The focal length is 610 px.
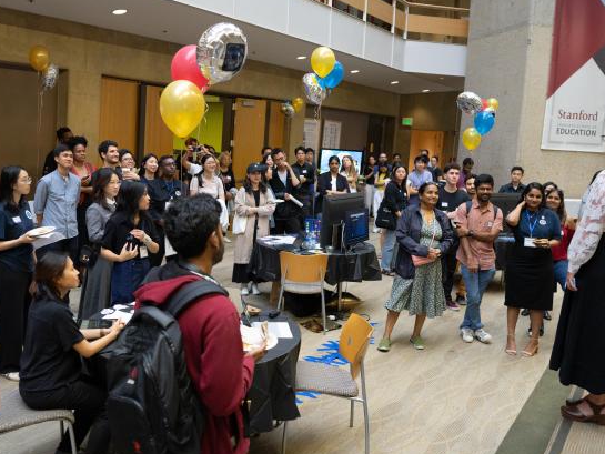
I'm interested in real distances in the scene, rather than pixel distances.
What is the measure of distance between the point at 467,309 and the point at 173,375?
490 cm

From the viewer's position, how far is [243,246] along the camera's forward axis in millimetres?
6916

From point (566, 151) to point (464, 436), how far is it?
9812mm

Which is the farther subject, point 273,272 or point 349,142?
point 349,142

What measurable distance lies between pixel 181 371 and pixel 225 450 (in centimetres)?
40

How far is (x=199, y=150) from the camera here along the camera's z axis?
9.96 metres

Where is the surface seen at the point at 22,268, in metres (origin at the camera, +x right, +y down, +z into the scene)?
(-2.04, 0.30, 4.30)

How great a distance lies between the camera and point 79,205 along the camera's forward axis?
6.19 m

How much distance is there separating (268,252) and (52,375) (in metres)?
3.51

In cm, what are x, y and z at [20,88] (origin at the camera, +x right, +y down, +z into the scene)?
(-430, -212, 896)

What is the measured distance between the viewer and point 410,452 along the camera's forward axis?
3.91 metres

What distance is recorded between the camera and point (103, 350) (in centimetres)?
311

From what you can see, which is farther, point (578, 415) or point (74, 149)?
point (74, 149)

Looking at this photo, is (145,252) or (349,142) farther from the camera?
(349,142)

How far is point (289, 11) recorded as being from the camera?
9765mm

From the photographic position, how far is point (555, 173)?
41.3 ft

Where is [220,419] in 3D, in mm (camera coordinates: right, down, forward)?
(-282, 656, 2072)

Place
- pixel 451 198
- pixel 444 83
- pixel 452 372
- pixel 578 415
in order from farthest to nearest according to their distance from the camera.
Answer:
1. pixel 444 83
2. pixel 451 198
3. pixel 452 372
4. pixel 578 415

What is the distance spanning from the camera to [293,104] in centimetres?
1462

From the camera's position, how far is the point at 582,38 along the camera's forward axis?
12333mm

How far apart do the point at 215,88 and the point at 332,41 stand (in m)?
2.89

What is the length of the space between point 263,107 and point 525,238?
959 cm

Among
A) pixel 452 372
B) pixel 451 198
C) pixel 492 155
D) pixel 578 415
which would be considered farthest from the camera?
pixel 492 155
